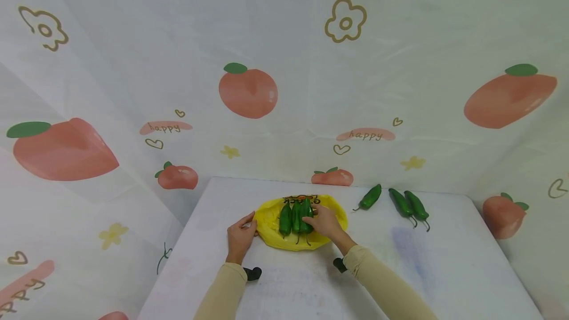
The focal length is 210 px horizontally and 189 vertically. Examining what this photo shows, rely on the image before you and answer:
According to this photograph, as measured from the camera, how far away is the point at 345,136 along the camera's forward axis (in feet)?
1.984

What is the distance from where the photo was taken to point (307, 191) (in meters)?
0.837

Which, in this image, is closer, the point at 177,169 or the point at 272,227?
the point at 272,227

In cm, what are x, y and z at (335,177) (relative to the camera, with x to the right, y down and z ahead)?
(17.7, 7.3, 77.3)

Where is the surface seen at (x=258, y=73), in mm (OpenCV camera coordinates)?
(-71, -230, 497)

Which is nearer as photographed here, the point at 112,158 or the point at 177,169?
the point at 112,158

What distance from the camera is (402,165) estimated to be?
0.675 metres

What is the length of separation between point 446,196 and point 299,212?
548 millimetres

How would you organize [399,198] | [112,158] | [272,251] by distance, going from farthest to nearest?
[399,198] > [272,251] > [112,158]

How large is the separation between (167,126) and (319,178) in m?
0.547

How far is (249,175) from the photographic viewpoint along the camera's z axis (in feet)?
2.758

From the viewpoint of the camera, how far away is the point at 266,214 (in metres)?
0.713

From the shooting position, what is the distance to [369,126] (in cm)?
57.0

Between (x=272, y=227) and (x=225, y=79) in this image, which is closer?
(x=225, y=79)

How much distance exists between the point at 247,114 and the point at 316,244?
46.3 cm

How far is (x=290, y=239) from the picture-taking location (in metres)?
0.650

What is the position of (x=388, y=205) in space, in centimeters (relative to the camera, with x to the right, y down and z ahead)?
(35.9, 17.9, 73.5)

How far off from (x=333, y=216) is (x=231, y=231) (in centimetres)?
30.5

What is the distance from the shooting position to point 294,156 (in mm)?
712

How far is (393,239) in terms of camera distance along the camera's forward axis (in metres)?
0.652

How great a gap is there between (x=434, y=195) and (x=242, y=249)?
0.700 m

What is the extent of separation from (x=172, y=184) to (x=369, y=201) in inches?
28.79

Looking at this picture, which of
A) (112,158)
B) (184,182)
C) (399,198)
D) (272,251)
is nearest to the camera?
(112,158)
